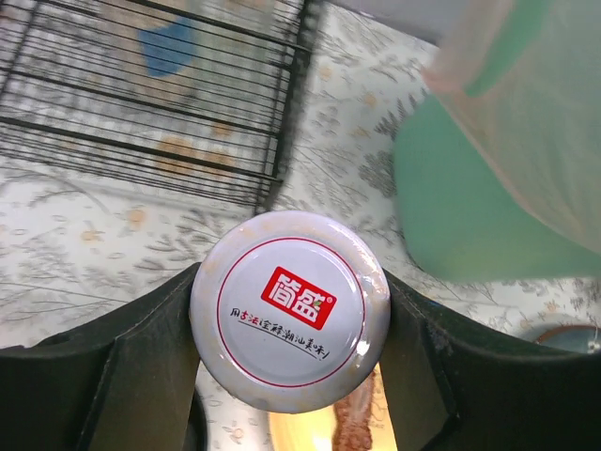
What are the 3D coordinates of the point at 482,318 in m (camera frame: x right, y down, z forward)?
(0.194, 0.091, 0.376)

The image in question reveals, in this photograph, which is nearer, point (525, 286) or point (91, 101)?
point (91, 101)

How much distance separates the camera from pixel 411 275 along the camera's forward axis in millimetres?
369

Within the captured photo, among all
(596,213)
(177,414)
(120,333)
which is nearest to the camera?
(120,333)

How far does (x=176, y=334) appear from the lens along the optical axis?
104 millimetres

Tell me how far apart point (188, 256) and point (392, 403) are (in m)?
0.250

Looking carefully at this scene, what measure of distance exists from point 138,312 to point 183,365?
0.095ft

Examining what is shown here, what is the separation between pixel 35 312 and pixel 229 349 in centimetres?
26.8

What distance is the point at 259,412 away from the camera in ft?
1.024

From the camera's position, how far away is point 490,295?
1.258ft

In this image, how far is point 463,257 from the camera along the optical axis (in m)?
0.303

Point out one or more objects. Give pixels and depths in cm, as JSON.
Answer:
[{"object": "white-lidded jar", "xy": [291, 310], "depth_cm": 10.9}]

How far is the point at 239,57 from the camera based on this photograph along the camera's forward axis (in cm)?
38.1

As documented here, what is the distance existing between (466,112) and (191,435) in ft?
0.990

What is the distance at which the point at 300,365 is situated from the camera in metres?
0.108

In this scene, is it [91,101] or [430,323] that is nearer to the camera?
[430,323]

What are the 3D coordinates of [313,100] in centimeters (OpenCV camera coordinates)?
(2.1, -13.7, 39.2)

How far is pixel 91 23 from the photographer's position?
1.177 feet
